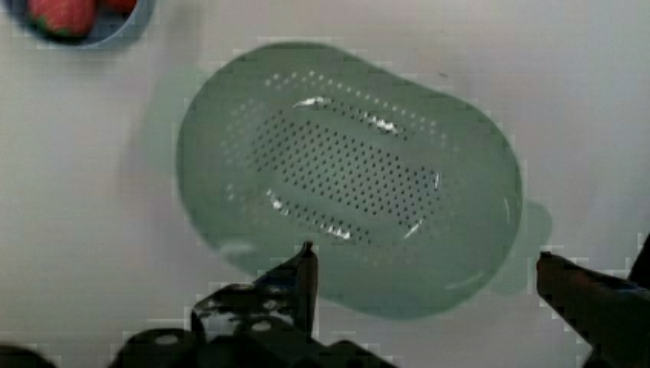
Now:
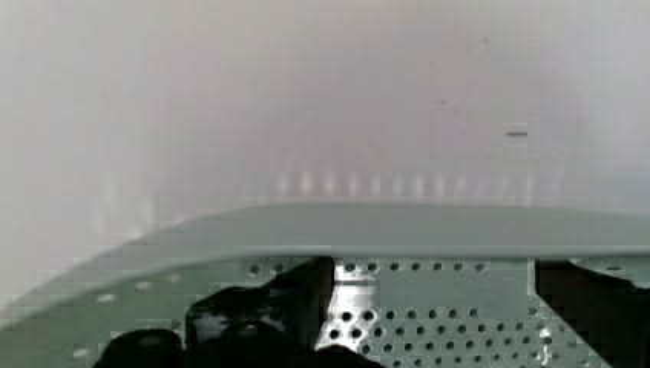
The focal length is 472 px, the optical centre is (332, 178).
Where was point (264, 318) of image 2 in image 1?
on the gripper
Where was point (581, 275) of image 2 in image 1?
on the gripper
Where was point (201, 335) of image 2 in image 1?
on the gripper
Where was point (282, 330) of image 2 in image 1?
on the gripper
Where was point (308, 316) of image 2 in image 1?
on the gripper
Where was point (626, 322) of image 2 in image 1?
on the gripper
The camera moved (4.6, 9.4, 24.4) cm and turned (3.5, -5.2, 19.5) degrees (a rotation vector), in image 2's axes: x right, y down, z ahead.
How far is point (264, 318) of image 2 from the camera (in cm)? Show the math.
Match in image 1: it moves with the camera, so can't triangulate
Depth ≈ 10.5 cm
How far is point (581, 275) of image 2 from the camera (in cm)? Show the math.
Match in image 1: it moves with the camera, so can't triangulate
Depth ≈ 14.4 cm
